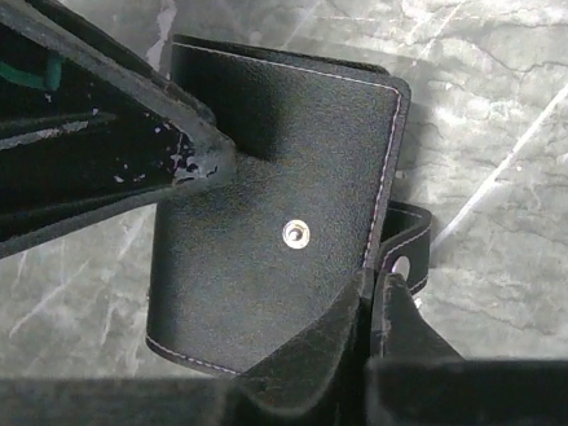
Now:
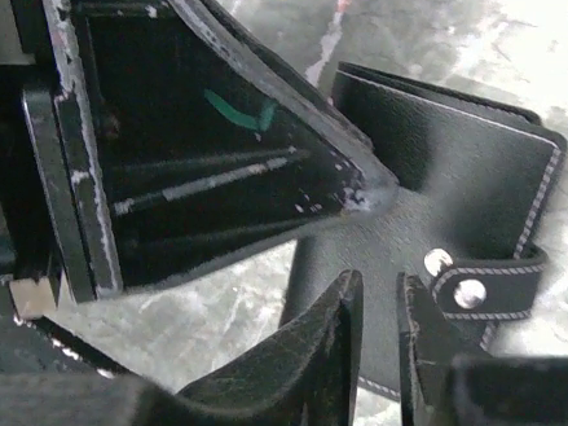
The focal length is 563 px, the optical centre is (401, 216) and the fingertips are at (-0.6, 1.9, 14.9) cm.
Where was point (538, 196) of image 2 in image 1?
[390, 149]
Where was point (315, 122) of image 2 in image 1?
[115, 78]
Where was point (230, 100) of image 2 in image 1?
[4, 56]
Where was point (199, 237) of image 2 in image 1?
out of view
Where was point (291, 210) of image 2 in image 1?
[110, 182]
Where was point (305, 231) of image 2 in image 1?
[132, 205]
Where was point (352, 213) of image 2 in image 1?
[185, 182]
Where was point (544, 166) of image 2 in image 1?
[391, 116]
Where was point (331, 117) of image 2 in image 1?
[143, 76]
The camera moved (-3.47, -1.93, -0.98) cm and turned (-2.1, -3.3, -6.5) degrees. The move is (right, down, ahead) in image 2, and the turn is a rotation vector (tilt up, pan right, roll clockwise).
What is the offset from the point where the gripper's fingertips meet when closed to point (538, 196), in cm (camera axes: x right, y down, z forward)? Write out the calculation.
Match in image 1: (390, 149)
Lens distortion: small
With the camera's turn undone = (390, 149) rotated by (2.1, 3.3, 6.5) degrees = (431, 129)
Disparity in x = 431 - 538 = -107 px
Pixels from centre = 431 - 401 = 30 px
Depth = (focal length * move right - pixels from centre * move ahead) / disparity = (563 * (-3.47) - 30 * (-0.98)) / (-107) = (-1953.61 - (-29.4)) / (-107) = -1924.21 / (-107) = 18.0 cm
Right of the camera = (x - centre x) * depth / focal length = (538 - 401) * 18.0 / 563 = 4.4 cm
Down from the camera = (y - centre y) * depth / focal length = (196 - 216) * 18.0 / 563 = -0.6 cm
Offset = (right, down, depth) - fingertips = (4.4, -0.6, 18.0) - (-0.6, 1.9, 14.9) = (5.0, -2.5, 3.1) cm
Is that point where the fingertips would close? no
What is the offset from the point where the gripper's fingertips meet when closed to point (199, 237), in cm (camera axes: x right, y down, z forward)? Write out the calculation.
Match in image 1: out of view, so can't triangulate
Depth by eye: about 14.2 cm
Right of the camera = (x - centre x) * depth / focal length = (199 - 401) * 14.2 / 563 = -5.1 cm
Down from the camera = (y - centre y) * depth / focal length = (237 - 216) * 14.2 / 563 = 0.5 cm
Offset = (right, down, depth) - fingertips = (-5.1, 0.5, 14.2) - (-0.6, 1.9, 14.9) = (-4.5, -1.4, -0.7) cm
Is that point where the fingertips would close? maybe
